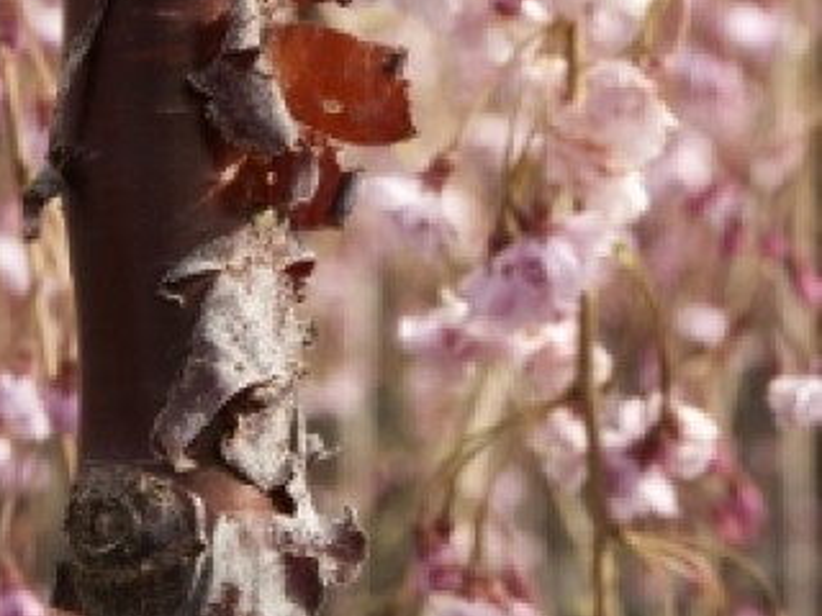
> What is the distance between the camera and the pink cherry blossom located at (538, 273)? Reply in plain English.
The z-distance from the camera to the pink cherry blossom located at (538, 273) is 91.3 centimeters.
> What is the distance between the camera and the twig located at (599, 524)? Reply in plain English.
The z-distance from the camera to the twig located at (599, 524) is 90.0 centimeters.
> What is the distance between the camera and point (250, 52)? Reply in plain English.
The z-distance from the camera to point (250, 52) is 63.2 centimeters.
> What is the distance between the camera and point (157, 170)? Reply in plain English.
The z-distance from the camera to point (157, 170) is 63.4 centimeters.
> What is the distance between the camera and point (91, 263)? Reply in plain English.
The z-distance from the camera to point (91, 263) is 63.9 centimeters.
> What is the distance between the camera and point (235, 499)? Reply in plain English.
The z-distance from the camera to point (235, 499) is 63.2 centimeters.
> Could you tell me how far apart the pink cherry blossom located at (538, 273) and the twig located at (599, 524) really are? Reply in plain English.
The distance separating the pink cherry blossom located at (538, 273) and the twig located at (599, 524) is roughly 5.9 centimeters.
